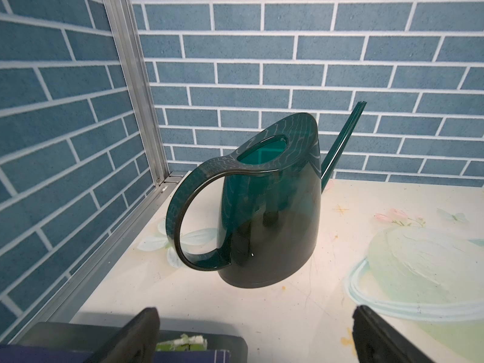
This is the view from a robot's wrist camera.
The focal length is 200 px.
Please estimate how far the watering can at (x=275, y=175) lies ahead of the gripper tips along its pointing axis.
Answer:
11.6 centimetres
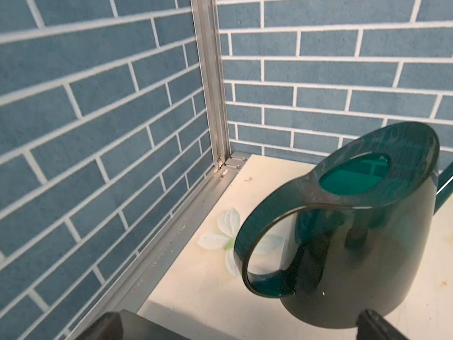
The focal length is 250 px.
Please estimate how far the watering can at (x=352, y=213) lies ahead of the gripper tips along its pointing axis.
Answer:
9.1 centimetres
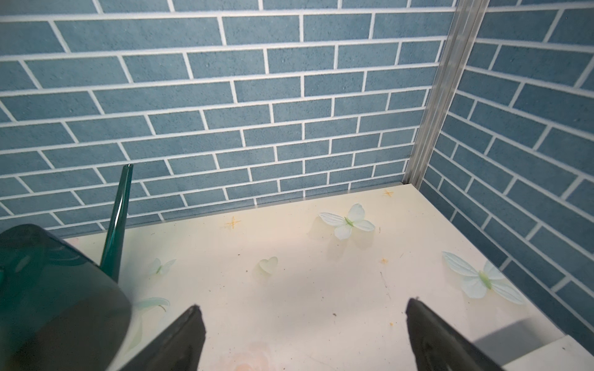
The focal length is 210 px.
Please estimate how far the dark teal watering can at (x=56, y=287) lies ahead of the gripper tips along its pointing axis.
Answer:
7.4 centimetres
